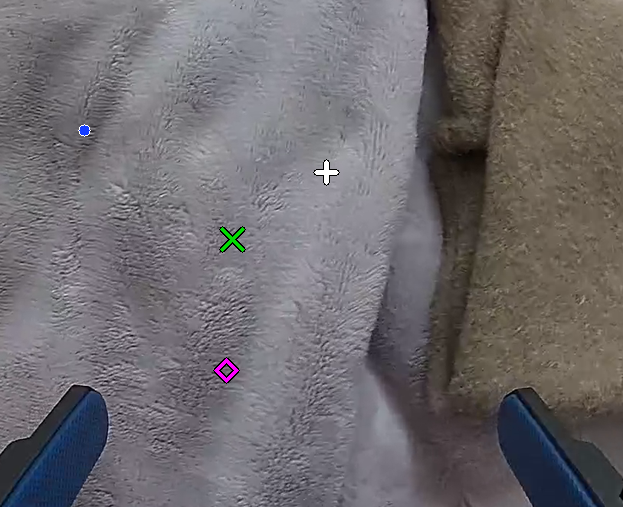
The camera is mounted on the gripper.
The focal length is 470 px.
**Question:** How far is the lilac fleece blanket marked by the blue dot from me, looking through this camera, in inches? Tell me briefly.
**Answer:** Estimated at 5 in.

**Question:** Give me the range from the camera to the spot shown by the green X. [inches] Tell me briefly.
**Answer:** Roughly 5 in from the viewpoint.

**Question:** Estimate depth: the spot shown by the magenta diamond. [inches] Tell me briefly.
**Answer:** 4 in.

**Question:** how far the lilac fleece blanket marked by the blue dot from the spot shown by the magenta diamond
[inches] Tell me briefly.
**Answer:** They're about 3 in apart.

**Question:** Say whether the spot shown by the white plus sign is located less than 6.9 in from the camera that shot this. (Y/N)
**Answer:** Y

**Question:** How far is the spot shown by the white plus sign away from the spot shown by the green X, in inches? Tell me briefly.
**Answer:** Around 1 in.

